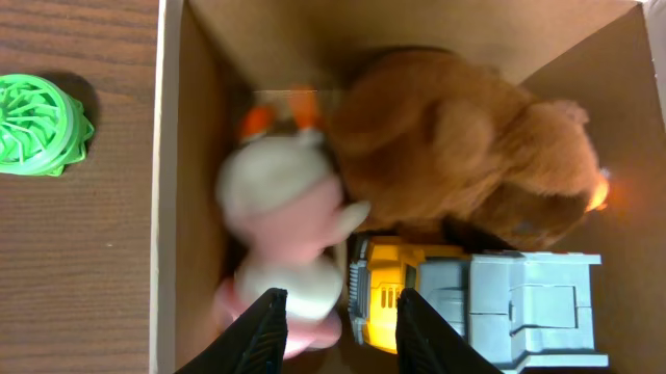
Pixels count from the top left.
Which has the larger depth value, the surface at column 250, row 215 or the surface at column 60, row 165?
the surface at column 60, row 165
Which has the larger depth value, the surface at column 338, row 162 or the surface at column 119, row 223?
the surface at column 119, row 223
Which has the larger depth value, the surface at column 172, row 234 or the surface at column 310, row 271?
the surface at column 310, row 271
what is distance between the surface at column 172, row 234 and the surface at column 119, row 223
about 11.0 cm
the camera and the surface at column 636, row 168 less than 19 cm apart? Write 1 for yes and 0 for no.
1
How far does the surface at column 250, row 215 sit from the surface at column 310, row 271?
about 3.5 cm
